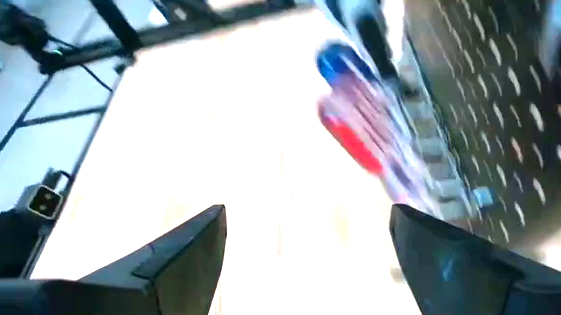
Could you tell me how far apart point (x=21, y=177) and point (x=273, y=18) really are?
about 86.3 inches
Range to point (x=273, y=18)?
about 25.9 inches
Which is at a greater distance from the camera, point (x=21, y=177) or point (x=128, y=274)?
point (x=21, y=177)
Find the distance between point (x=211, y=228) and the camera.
about 3.4 inches
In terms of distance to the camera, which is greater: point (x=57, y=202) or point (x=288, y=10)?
point (x=288, y=10)
